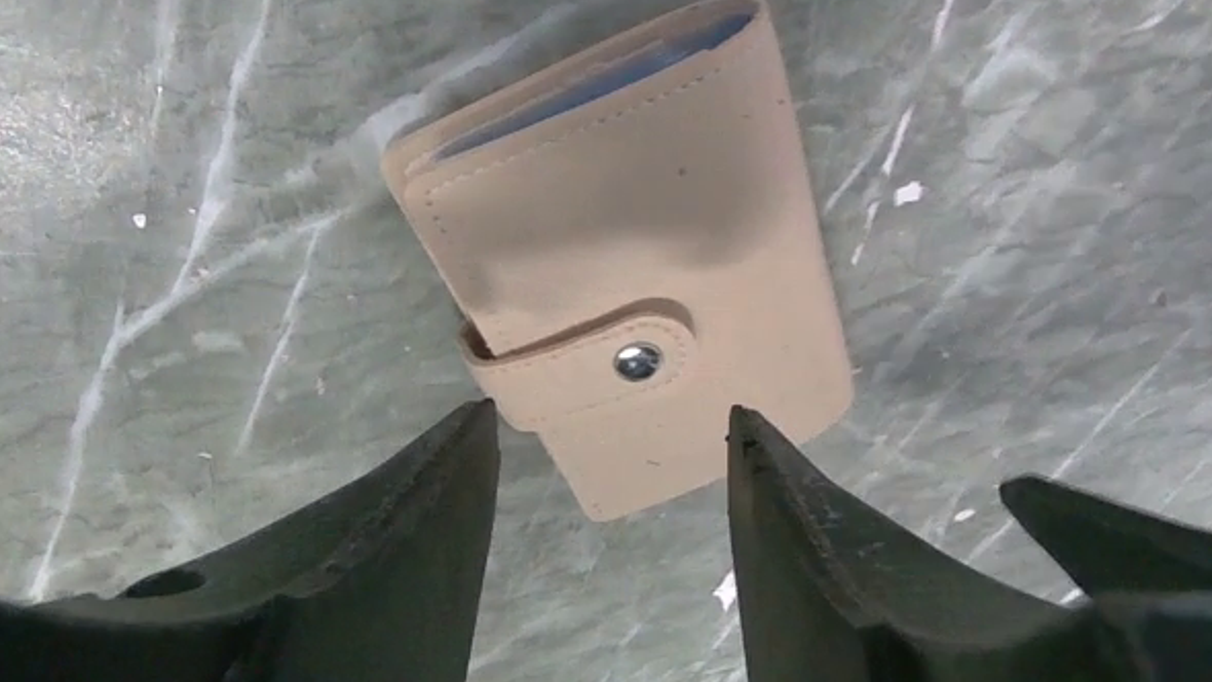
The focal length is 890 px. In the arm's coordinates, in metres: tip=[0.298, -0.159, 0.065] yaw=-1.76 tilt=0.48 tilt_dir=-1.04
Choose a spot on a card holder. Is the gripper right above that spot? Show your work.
Card holder: pixel (602, 194)
Where the gripper would land: (559, 325)
Error right in the image ≈ 0.009 m
Error up in the image ≈ 0.027 m
Image right, in the arm's axes = (cos(yaw), sin(yaw)) = (cos(-1.76), sin(-1.76)) = (-0.188, -0.982)
Image up, in the arm's axes = (-sin(yaw), cos(yaw)) = (0.982, -0.188)
Move = error right * image right + error up * image up = 0.009 * (-0.188, -0.982) + 0.027 * (0.982, -0.188) = (0.025, -0.014) m
New position = tip + move = (0.298, -0.159) + (0.025, -0.014) = (0.323, -0.173) m
Distance to move = sqrt(0.025^2 + (-0.014)^2) = 0.029 m
Lined up (within 0.02 m)? 0.029 >= 0.02, so no
